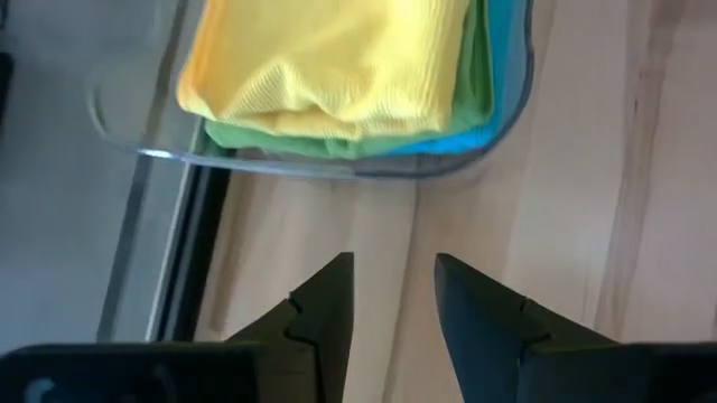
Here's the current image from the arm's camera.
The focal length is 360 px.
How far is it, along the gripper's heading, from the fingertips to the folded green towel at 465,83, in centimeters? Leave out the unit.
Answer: 4.9
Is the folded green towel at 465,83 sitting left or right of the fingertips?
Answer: right
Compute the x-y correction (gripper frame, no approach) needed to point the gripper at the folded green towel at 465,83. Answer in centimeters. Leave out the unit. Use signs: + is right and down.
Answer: (2.9, -5.2)
